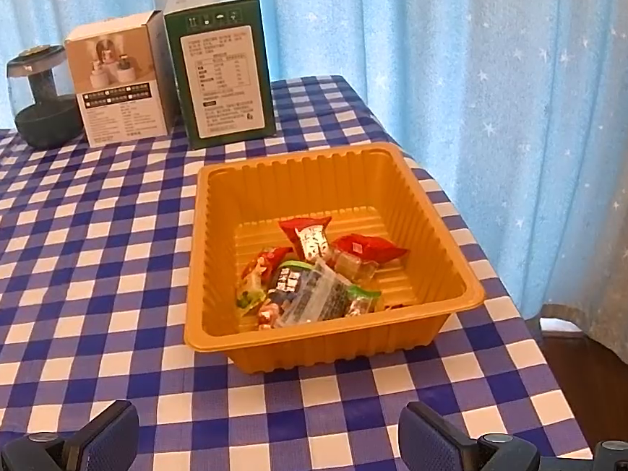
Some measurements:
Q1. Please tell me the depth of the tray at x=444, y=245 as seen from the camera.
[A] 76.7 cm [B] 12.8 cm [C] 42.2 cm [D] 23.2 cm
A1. C

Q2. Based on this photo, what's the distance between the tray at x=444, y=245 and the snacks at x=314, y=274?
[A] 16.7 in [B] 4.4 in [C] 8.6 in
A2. B

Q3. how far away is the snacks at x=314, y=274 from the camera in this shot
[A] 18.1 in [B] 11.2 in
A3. A

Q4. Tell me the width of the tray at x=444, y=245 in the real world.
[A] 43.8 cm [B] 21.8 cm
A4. B

